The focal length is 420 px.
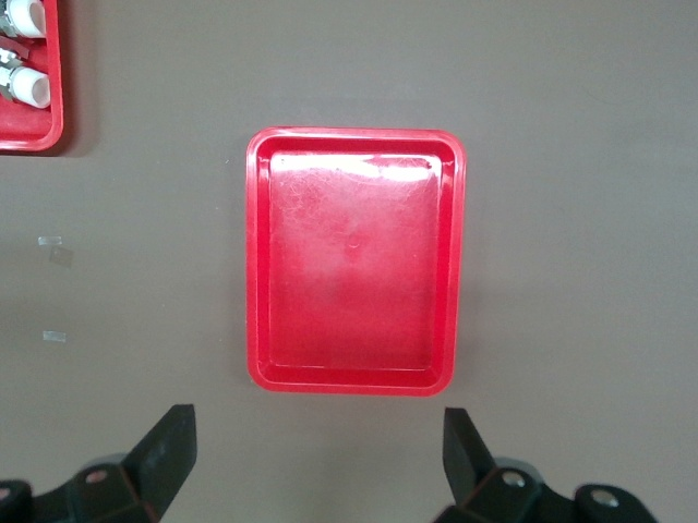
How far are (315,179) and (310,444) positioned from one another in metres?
0.361

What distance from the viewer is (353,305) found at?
21.85 inches

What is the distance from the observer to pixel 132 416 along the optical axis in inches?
23.09

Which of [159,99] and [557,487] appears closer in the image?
[159,99]

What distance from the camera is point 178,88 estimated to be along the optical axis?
1.731ft

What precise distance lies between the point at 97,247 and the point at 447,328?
1.542 ft

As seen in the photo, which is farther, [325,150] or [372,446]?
[372,446]

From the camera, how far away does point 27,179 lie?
547 millimetres

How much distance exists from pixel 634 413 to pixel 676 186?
11.96 inches

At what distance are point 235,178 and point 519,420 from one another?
0.498 metres

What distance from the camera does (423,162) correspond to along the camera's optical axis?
1.733 feet

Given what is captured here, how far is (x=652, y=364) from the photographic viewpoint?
0.556m

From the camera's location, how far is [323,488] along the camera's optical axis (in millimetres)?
592

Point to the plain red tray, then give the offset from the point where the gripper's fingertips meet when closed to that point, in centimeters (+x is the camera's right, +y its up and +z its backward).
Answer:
(356,274), offset (1.6, 4.6, -38.6)

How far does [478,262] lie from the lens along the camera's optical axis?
0.545 metres

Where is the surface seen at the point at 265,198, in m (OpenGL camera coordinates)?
(-0.109, 0.082, -0.534)

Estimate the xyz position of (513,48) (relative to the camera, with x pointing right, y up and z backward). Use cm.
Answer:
(19.7, 26.2, -51.0)
